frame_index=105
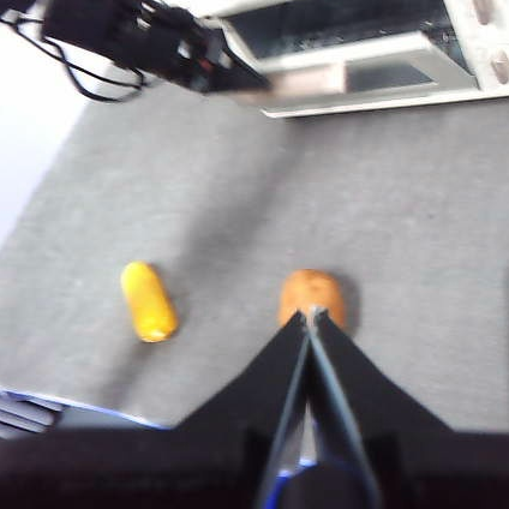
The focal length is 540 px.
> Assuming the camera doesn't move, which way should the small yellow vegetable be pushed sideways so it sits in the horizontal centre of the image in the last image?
right
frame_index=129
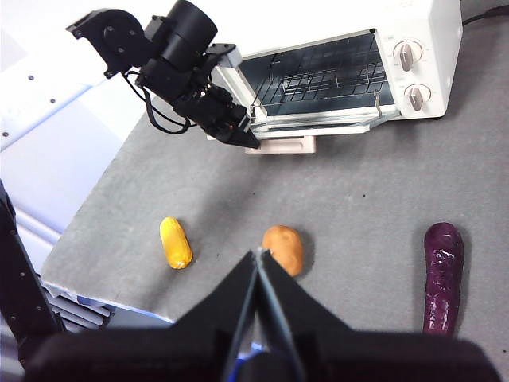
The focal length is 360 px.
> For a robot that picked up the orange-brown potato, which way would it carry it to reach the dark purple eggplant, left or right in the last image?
right
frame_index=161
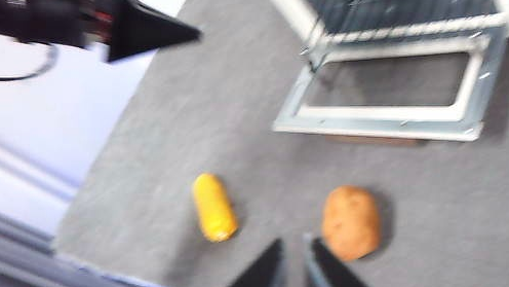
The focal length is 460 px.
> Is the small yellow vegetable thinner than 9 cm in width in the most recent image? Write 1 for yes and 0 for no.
1
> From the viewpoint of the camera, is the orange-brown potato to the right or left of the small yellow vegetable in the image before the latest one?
right
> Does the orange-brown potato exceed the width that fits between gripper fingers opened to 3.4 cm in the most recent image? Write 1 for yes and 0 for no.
1
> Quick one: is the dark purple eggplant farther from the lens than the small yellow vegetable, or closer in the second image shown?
closer
